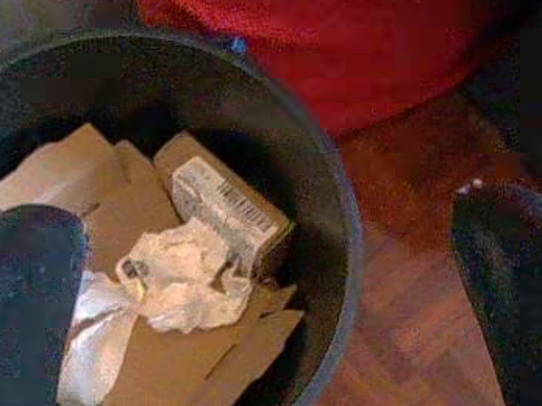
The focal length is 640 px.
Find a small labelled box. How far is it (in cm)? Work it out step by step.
Position in the image: (227, 208)
Opposite edges: (161, 149), (272, 254)
Apparent size = sqrt((272 - 161)**2 + (254 - 149)**2) = 153 px
True size ~ 12.8 cm
Distance from the camera = focal length * true size / apparent size = 640 * 12.8 / 153 = 53.5 cm
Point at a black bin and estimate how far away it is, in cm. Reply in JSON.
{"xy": [116, 264], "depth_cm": 51.2}
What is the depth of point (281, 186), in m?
0.488
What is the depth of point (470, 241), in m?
0.096
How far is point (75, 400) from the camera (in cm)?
47.7
